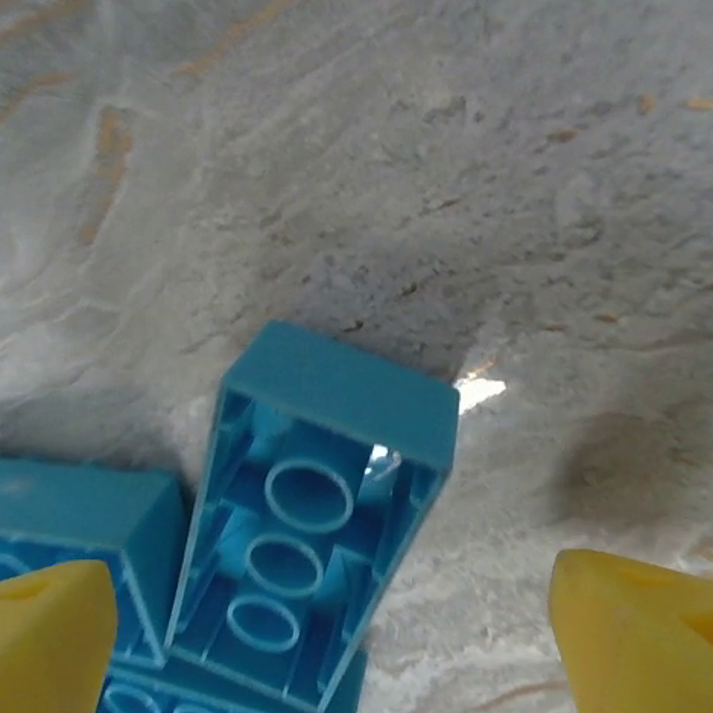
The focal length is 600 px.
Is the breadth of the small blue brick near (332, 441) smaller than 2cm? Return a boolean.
false
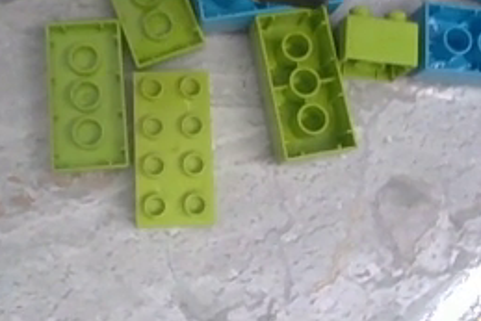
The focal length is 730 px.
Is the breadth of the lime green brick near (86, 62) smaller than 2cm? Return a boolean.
false
